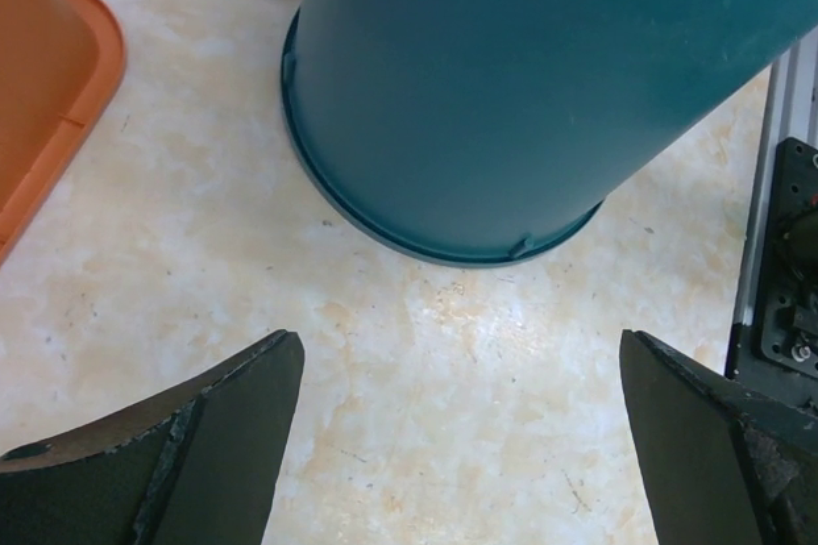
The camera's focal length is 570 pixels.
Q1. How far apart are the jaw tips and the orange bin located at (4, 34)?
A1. 27.4 centimetres

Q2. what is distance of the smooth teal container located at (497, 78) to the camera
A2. 20.8 centimetres

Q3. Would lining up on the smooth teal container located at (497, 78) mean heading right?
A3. Yes

